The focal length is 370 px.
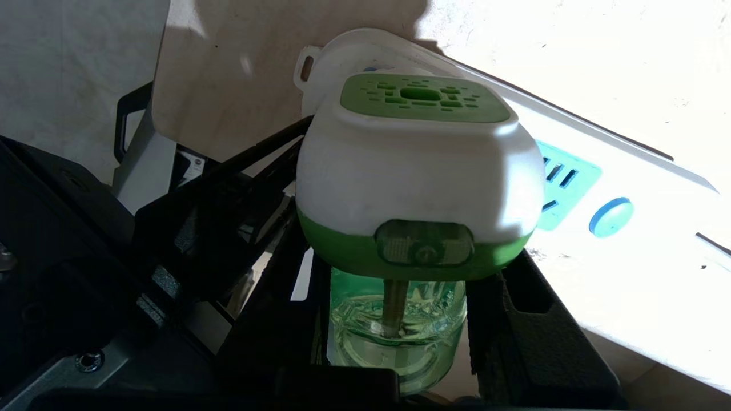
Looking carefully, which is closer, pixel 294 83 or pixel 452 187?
pixel 452 187

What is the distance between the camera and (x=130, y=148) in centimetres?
76.4

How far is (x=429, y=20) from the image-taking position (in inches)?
5.74

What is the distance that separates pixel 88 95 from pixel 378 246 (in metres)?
1.229

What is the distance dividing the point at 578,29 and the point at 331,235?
135 millimetres

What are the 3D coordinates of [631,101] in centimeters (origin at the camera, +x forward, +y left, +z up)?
(15.3, -11.3, 4.5)

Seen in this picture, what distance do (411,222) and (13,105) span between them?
141.2cm

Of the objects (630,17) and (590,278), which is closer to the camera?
(630,17)

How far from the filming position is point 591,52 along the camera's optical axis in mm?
145

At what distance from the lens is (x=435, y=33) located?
14.8 centimetres

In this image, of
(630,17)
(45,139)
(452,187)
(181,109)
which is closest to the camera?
(452,187)

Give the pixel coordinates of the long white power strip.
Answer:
(623, 246)

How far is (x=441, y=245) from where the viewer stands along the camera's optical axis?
0.071m

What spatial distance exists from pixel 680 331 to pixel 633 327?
0.089 ft

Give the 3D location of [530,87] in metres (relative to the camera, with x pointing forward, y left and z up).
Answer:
(0.153, -0.070, 0.051)

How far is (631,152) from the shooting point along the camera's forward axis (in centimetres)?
14.7

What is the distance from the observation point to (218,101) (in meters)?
0.174

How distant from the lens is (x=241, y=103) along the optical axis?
0.173 meters
